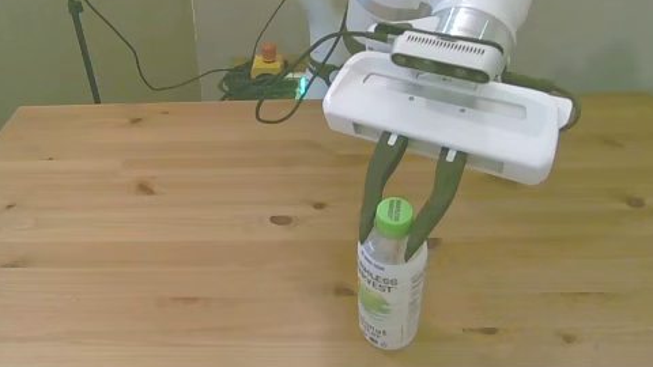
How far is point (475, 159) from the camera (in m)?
0.458
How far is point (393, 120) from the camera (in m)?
0.469
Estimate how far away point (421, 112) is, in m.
0.466
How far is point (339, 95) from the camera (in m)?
0.500
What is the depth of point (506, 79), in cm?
47.2
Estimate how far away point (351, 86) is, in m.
0.502
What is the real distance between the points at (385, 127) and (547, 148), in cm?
12.7
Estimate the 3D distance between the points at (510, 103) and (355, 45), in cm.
20.6
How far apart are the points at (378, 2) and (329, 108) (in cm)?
12.3
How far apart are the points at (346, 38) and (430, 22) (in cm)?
15.1
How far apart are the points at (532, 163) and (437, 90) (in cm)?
10.2
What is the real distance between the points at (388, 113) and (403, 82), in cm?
3.8
